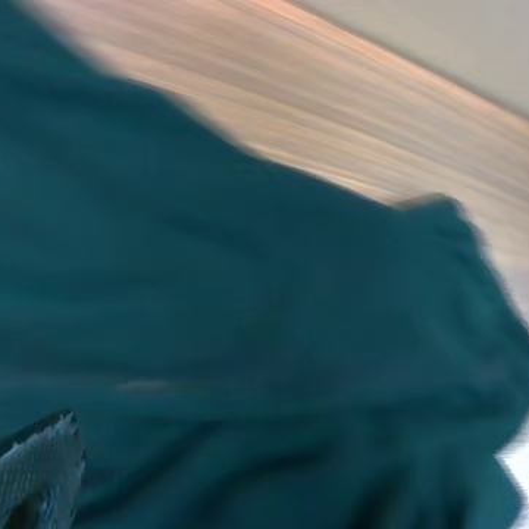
[INFO] the cloth seen at (213,294) from gripper fingertips: 0.188 m
